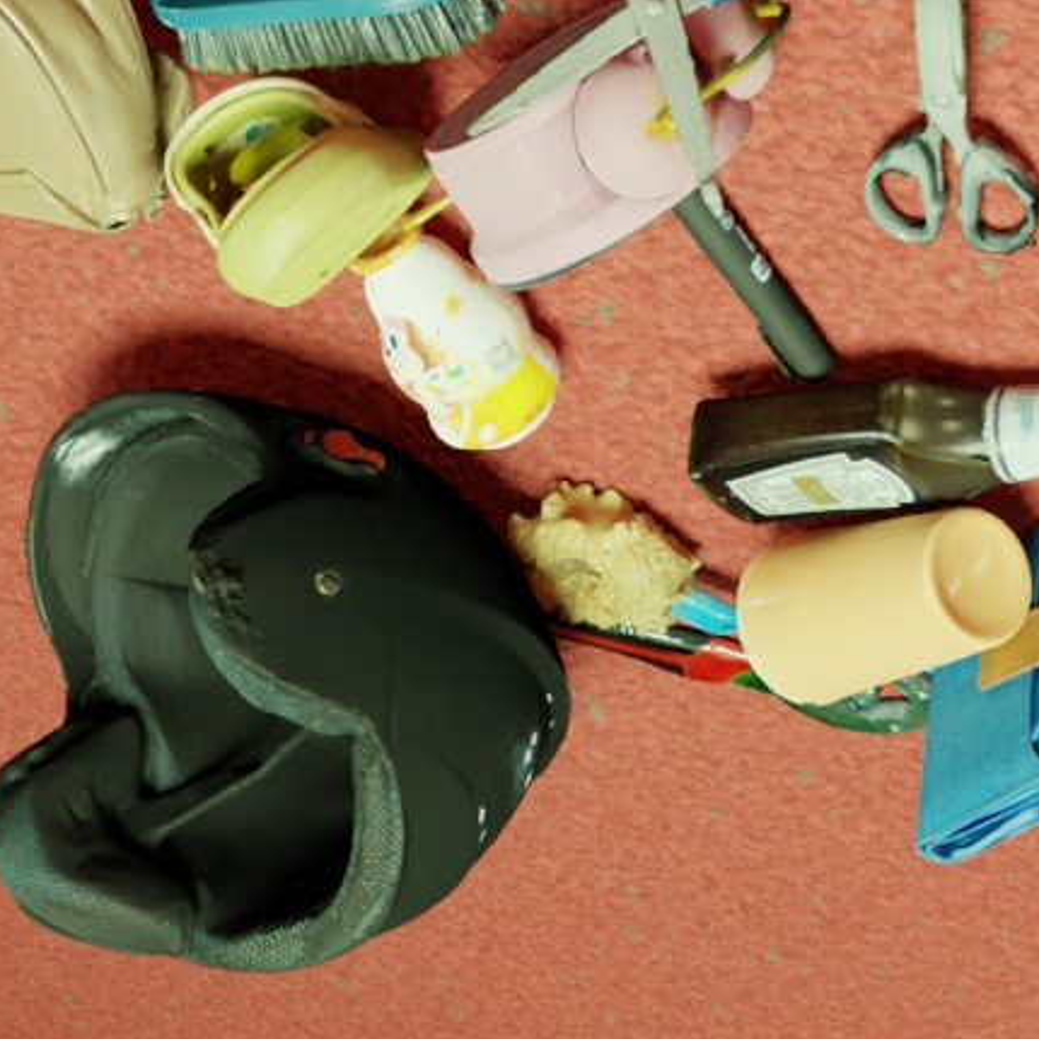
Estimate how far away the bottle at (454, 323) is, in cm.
94.7
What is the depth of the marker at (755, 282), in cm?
90.2
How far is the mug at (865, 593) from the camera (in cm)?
96.1
